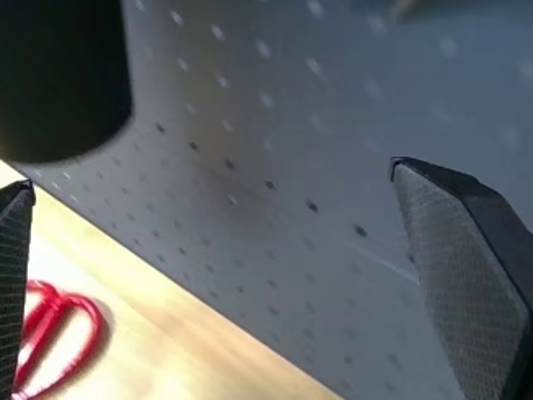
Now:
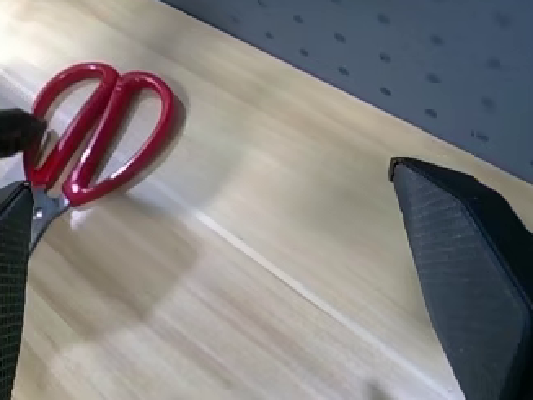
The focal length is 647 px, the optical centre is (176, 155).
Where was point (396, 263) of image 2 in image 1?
out of view
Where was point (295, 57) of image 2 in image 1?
[206, 297]
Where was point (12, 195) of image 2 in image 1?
on the gripper
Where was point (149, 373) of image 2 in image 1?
out of view
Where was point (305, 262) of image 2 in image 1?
out of view
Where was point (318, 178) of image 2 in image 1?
out of view
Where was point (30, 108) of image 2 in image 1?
out of view
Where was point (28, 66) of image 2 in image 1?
out of view
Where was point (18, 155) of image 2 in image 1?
out of view
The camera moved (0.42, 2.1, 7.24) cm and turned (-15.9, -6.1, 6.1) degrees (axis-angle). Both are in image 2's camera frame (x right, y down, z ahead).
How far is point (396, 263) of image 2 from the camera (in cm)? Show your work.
Same point in image 1: out of view, so can't triangulate
Depth ≈ 27.6 cm
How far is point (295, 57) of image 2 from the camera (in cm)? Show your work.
Same point in image 1: (206, 297)
Lens distortion: small
Without the rotation = (206, 297) rotated by (15.9, 6.1, -6.1) degrees = (280, 108)
Disparity in y = 108 - 57 = 51 px
Pixels from centre = 108 - 155 = -47 px
Depth = (focal length × move down - pixels from centre × move ahead) / disparity = (647 × 2.1 - (-47) × 7.24) / 51 = (1358.7 - (-340.28)) / 51 = 1698.98 / 51 = 33.3 cm
